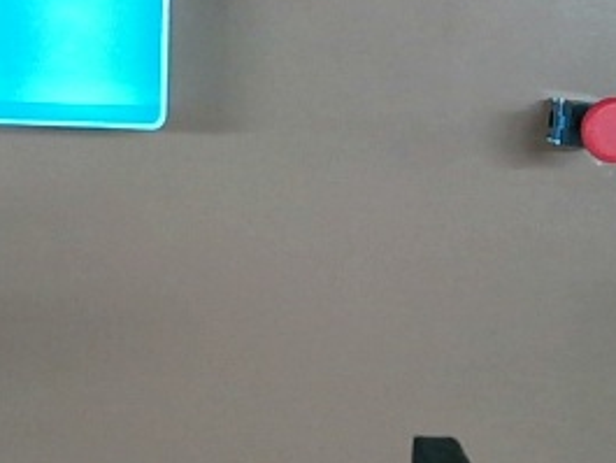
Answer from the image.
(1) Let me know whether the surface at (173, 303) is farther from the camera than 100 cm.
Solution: no
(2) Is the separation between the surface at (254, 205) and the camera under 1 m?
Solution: yes
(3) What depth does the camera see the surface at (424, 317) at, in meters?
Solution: 0.634 m
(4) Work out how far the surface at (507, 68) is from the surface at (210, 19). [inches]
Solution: 7.9 in
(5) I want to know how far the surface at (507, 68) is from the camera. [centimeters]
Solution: 60.4 cm
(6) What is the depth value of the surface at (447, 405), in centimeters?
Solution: 64.7 cm
